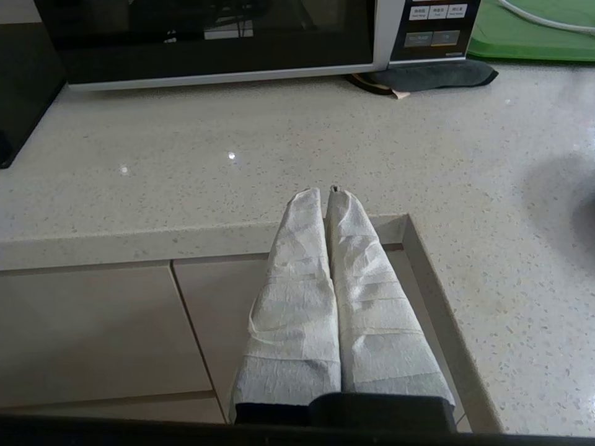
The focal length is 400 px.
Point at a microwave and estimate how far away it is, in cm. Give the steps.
Pixel: (134, 44)
Edges: (52, 44), (468, 44)
Apparent span = 468 - 52 = 416 px
Actual span: about 45.5 cm
Distance from the camera = focal length * actual span / apparent span = 400 * 45.5 / 416 = 43.8 cm
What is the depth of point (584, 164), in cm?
36.8
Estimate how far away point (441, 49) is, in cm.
45.4
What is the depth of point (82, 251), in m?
0.33
